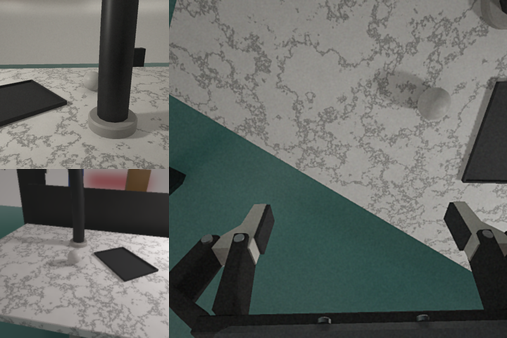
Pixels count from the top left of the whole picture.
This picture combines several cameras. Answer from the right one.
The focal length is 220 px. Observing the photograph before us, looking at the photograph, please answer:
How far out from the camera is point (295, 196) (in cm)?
166.7

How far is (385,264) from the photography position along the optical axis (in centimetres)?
206.2

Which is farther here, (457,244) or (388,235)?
(388,235)

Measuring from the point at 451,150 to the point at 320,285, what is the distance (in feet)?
7.421

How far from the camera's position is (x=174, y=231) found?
6.343 ft

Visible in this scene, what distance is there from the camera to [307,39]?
14.25 inches

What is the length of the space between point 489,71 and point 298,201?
149.8 centimetres

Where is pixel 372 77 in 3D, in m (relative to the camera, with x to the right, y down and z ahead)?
(0.062, -0.163, 0.386)

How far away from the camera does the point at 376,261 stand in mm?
2045

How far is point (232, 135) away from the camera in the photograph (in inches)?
56.12

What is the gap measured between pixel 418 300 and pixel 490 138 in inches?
99.31

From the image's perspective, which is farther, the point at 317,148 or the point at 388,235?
the point at 388,235

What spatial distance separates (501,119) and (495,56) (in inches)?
4.71

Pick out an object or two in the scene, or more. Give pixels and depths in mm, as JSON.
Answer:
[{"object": "ball", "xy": [433, 103], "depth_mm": 354}]

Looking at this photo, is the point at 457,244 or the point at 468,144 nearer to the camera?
the point at 457,244

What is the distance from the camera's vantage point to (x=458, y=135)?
0.436 meters

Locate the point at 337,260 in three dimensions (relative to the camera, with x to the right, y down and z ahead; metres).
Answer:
(-0.001, 0.855, 2.056)

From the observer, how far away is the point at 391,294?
91.91 inches
